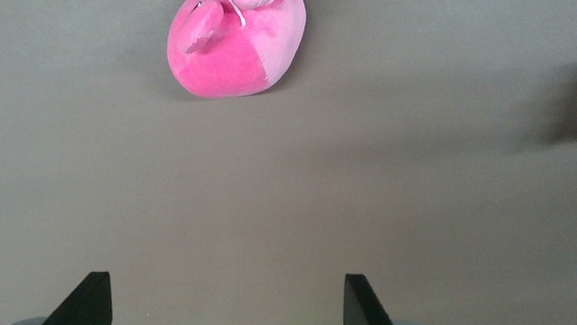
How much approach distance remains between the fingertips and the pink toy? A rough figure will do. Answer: about 31 centimetres
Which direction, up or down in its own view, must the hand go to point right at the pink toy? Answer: up
